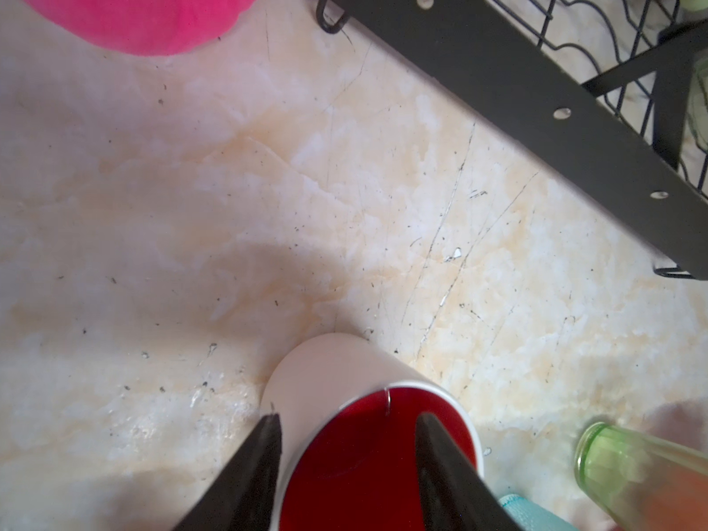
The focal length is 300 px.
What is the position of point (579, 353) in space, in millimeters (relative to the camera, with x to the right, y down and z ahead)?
(192, 70, 261)

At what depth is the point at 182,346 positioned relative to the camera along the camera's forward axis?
5.99 inches

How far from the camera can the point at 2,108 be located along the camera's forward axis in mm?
124

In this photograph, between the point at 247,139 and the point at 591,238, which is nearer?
the point at 247,139

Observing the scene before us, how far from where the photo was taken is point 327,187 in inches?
6.98

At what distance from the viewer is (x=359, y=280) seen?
0.612 ft

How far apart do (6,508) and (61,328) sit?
7.6cm

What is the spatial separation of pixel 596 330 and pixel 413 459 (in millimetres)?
220

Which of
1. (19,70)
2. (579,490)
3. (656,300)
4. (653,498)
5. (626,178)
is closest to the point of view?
(19,70)

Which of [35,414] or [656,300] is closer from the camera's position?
[35,414]

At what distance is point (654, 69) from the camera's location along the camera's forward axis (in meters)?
0.133

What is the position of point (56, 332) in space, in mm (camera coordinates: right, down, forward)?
(-137, 29, 133)

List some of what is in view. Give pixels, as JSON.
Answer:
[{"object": "white mug", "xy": [321, 372]}]

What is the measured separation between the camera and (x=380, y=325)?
192mm

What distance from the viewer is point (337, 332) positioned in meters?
0.182

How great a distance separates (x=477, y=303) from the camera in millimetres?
220

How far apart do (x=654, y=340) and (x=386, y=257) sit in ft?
0.989

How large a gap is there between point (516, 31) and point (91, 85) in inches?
7.78
